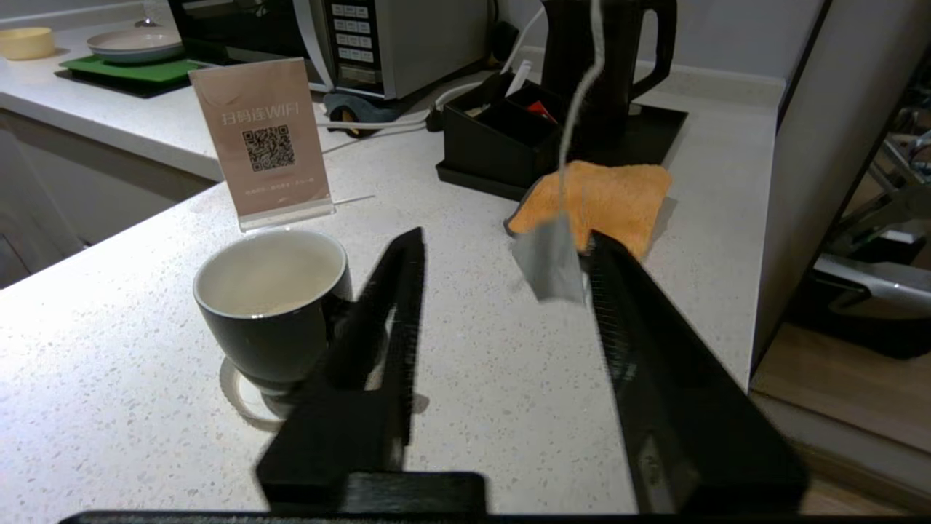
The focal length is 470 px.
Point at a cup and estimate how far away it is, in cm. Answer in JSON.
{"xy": [273, 284], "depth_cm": 32.2}
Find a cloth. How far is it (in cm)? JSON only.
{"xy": [615, 195], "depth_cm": 48.7}
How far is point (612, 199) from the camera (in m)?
0.48
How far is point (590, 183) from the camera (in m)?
0.51
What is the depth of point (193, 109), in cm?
77.5
